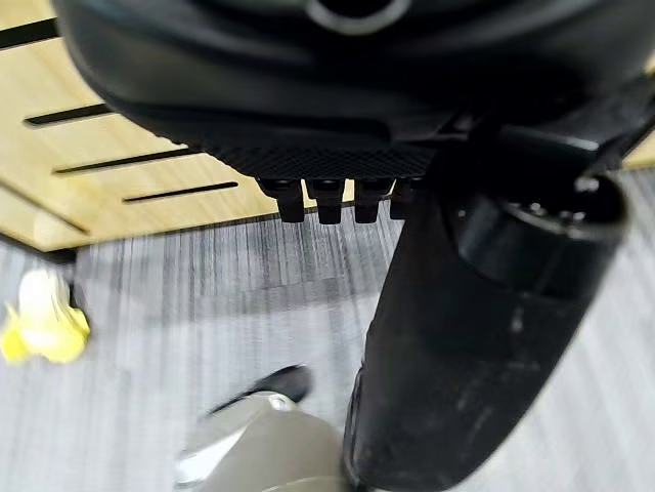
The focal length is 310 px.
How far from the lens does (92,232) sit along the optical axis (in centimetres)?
60.6

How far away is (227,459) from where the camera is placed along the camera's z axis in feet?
0.69

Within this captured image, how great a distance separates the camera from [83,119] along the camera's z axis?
36.9 cm

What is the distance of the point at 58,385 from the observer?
619mm

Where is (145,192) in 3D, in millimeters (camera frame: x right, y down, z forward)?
(-327, -110, 518)

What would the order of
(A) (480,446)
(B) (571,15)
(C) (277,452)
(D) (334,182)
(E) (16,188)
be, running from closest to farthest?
(B) (571,15) → (A) (480,446) → (D) (334,182) → (C) (277,452) → (E) (16,188)

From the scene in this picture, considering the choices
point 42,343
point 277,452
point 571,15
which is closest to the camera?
point 571,15

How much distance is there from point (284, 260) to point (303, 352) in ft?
0.66

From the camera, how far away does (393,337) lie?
0.07m

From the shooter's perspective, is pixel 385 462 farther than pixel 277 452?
No

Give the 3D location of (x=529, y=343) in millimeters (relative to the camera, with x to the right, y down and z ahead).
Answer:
(32, 15, 54)

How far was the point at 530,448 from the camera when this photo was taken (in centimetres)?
55.1

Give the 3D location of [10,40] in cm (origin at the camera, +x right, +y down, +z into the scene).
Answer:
(-30.3, -19.9, 27.2)

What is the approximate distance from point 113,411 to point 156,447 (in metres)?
0.11

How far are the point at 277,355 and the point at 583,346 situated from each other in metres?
0.60

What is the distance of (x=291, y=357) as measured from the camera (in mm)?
621

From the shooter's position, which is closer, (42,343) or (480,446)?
(480,446)

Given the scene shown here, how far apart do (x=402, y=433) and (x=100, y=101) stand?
458 millimetres

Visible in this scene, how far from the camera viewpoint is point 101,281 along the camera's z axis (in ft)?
2.27

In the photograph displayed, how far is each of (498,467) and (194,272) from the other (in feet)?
2.29

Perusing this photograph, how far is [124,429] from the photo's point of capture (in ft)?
1.93

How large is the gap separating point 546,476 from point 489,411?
0.66 meters

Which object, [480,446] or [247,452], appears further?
[247,452]
